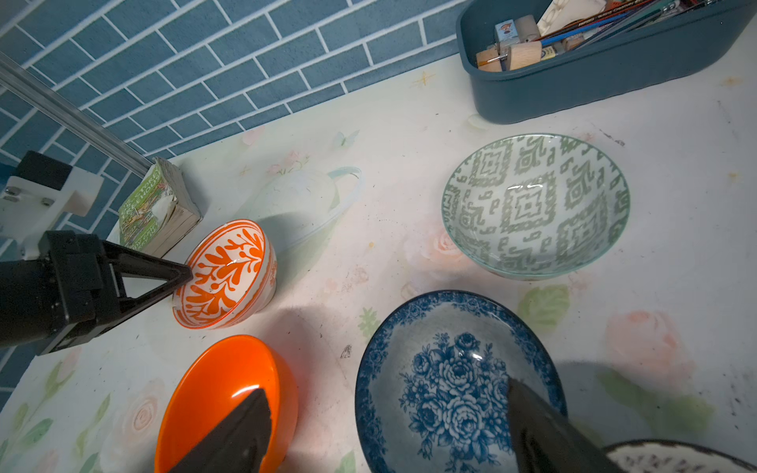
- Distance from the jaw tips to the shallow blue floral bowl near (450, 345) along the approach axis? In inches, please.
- About 3.5in.
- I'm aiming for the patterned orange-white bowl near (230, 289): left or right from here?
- Looks like left.
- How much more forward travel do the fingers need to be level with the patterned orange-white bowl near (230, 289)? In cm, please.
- 18.0cm in the pointing direction.
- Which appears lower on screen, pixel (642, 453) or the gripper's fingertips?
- Pixel (642, 453) is lower in the shot.
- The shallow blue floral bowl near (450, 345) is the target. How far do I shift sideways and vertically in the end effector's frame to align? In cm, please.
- You'd move 5.1cm to the right and 6.8cm down.
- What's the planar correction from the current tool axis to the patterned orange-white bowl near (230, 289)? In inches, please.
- Go 6.8in to the left and 3.4in down.
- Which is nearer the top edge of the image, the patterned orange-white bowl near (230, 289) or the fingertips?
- The patterned orange-white bowl near (230, 289) is nearer the top of the image than the fingertips.
